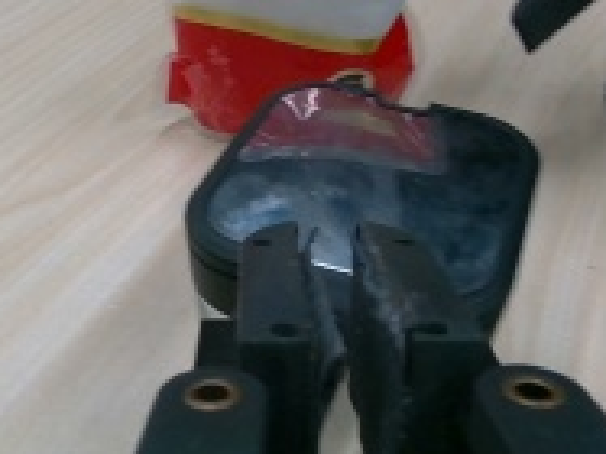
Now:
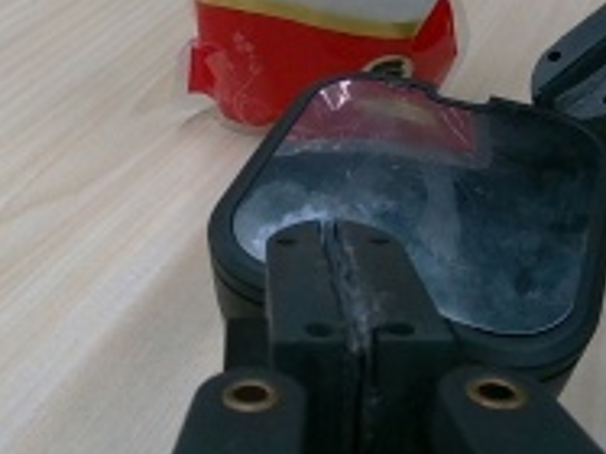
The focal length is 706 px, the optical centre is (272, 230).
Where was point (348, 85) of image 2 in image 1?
[315, 97]
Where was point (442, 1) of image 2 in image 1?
[399, 21]
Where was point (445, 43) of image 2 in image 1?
[403, 59]
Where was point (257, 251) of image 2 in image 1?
[227, 226]
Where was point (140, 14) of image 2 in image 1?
[122, 30]
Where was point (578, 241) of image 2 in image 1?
[498, 219]
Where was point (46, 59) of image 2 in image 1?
[33, 71]
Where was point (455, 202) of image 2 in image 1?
[397, 187]
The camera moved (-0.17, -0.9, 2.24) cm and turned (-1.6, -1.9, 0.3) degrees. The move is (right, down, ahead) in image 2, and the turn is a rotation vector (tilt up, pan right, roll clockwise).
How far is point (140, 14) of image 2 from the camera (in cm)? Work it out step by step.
Same point in image 1: (122, 30)
Lens distortion: small
With the camera's turn undone = (122, 30) rotated by (1.6, 1.9, -0.3) degrees = (144, 11)
Disparity in x = 144 - 140 = 4 px, too small to triangulate
Depth: about 38.0 cm
